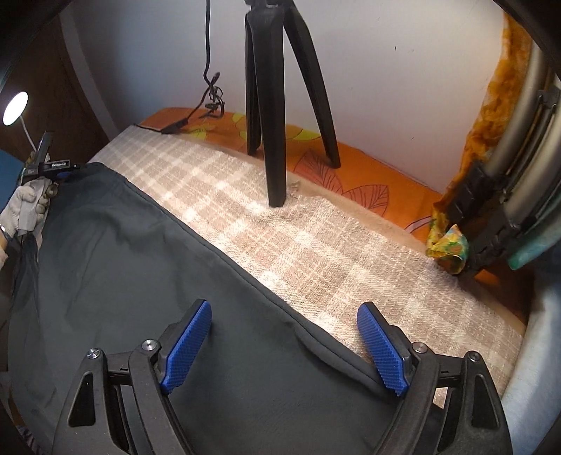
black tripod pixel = (274, 123)
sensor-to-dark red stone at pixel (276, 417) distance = Can't see any dark red stone
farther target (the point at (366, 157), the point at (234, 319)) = The point at (366, 157)
